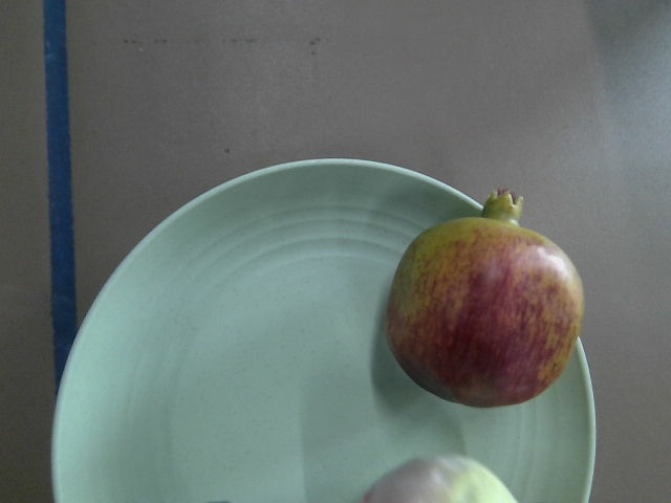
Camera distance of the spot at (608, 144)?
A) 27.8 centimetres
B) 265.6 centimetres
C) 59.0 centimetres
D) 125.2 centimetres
A)
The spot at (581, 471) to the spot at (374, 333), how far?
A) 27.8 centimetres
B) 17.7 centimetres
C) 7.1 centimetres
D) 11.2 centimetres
D)
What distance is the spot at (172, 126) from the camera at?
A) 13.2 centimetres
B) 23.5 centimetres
B)
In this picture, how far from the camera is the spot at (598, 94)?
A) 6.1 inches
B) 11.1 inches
B)
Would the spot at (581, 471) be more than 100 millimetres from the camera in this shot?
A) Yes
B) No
A)
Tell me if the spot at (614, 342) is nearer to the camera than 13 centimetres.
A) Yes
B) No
B)
